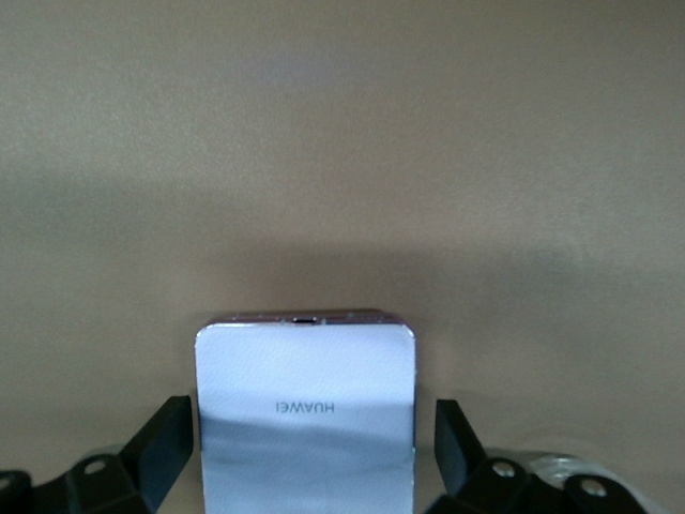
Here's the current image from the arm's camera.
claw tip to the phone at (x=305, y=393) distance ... 29 millimeters
